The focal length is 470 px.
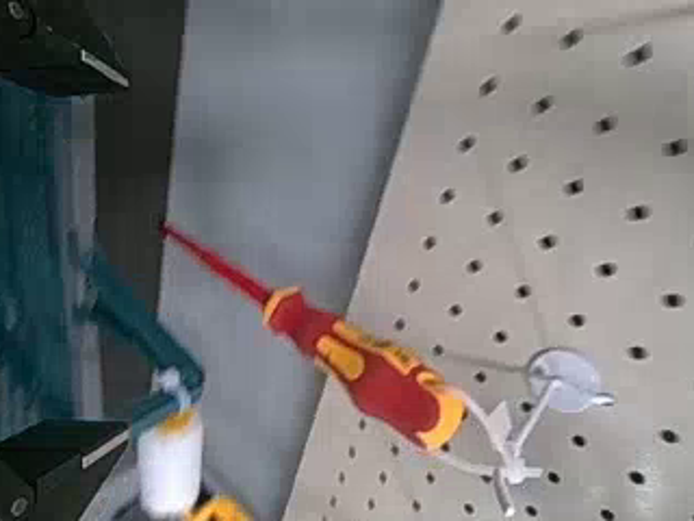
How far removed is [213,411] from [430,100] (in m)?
0.408

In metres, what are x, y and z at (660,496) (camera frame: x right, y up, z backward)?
(0.152, -0.114, -0.223)

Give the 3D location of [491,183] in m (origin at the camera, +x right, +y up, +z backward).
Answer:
(0.075, 0.040, -0.244)

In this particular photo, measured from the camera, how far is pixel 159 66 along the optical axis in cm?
41.6

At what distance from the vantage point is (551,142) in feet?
0.729

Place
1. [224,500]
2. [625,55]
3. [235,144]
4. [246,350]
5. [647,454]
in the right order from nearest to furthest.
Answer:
[625,55], [647,454], [224,500], [235,144], [246,350]

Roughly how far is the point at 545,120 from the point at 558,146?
0.014 metres

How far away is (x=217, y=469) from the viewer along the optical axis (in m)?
0.535

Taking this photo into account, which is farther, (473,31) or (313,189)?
(313,189)

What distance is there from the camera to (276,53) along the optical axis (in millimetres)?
352

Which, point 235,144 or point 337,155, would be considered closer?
point 337,155

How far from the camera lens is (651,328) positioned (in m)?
0.212

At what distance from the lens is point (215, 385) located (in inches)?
19.69

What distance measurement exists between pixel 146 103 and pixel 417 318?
1.033ft

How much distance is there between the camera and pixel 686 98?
188 mm

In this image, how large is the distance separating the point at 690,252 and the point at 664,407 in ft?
0.240

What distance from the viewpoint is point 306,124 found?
0.349 m

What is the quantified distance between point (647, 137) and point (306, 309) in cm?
16.6

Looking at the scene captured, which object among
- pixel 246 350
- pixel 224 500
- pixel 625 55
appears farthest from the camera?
pixel 246 350

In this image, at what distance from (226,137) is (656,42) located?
31.6 cm

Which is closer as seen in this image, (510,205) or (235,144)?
(510,205)

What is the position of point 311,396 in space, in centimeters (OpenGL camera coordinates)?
(-3.1, -11.8, -40.8)

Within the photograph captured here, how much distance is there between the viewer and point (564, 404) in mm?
240
